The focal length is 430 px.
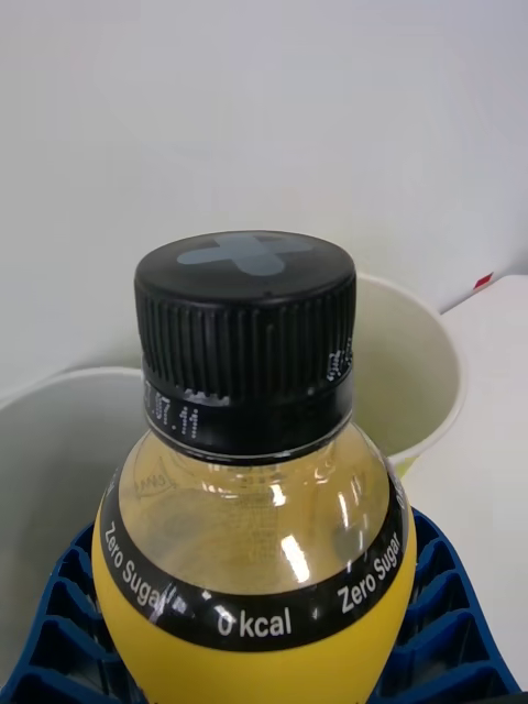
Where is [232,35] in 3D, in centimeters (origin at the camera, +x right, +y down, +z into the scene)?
(-1.8, -19.6, 26.3)

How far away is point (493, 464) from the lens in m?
0.52

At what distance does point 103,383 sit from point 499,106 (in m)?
0.49

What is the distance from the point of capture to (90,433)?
1.196ft

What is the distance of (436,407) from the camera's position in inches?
13.39

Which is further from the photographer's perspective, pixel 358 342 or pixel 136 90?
pixel 358 342

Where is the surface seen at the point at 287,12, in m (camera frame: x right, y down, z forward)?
(0.016, -0.219, 0.274)

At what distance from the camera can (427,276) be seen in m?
0.60

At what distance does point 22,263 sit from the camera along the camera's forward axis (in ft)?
0.89

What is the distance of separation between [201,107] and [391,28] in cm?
16.9

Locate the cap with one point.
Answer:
[244, 292]

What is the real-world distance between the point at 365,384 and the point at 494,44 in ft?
1.13

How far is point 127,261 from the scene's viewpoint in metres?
0.31

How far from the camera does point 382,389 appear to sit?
0.44 metres

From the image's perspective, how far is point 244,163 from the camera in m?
0.32

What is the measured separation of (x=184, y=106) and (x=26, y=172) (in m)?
0.10

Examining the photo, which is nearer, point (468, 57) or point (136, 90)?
point (136, 90)

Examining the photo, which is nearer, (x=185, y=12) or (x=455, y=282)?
(x=185, y=12)
